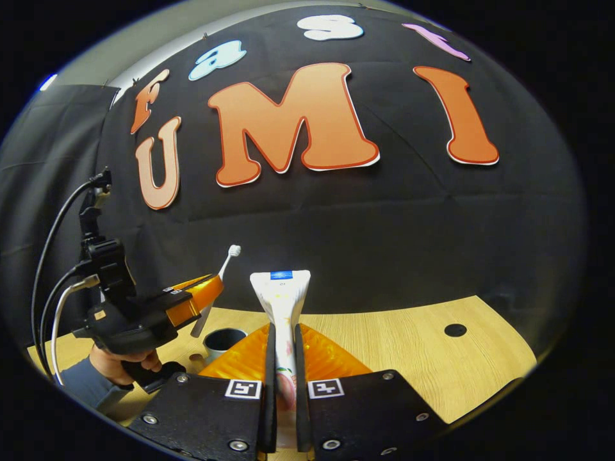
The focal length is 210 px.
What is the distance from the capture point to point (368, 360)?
0.969 ft

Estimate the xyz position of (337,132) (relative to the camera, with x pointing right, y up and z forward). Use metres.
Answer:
(0.062, 0.210, 0.349)

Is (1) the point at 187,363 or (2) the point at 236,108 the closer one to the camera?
(1) the point at 187,363

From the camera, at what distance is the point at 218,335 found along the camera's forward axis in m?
0.279

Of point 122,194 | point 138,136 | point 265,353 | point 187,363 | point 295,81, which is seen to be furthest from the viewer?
point 122,194

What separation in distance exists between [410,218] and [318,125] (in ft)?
0.893

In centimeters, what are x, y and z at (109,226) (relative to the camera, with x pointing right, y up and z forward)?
(-79.2, 2.5, 53.8)

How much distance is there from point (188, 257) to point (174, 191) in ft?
0.727

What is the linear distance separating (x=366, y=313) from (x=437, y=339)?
0.679 feet

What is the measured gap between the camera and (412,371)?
9.35 inches

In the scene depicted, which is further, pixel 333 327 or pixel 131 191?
pixel 131 191

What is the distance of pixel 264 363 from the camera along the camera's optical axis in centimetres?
8.1

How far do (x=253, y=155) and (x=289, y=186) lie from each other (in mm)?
110

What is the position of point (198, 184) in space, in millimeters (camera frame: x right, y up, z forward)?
(-267, 135, 450)

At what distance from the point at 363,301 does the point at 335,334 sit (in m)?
0.112

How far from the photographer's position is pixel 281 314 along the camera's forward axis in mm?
130

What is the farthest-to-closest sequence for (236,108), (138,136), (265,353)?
(138,136) → (236,108) → (265,353)

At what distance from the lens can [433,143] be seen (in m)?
0.315

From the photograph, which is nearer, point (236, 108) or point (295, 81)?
point (295, 81)

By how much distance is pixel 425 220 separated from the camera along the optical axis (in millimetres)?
368

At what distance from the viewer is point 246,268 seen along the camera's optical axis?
0.486 meters

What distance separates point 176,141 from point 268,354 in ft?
1.981

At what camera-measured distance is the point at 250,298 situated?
520 mm
